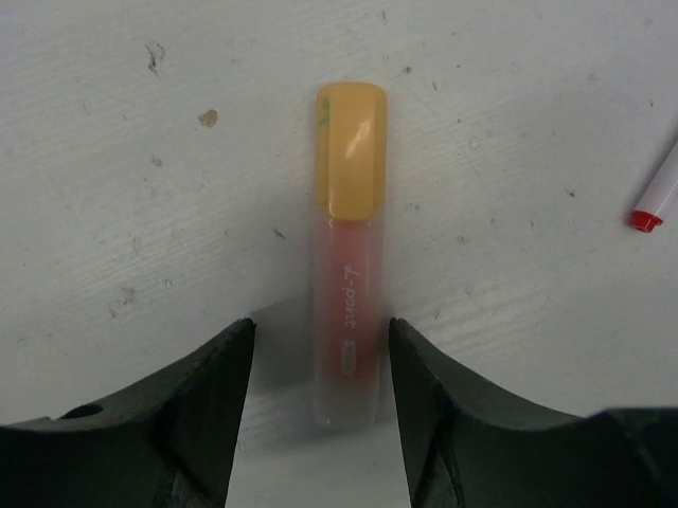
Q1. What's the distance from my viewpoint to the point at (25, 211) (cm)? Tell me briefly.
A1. The camera sees the point at (25, 211) at a depth of 14.5 cm.

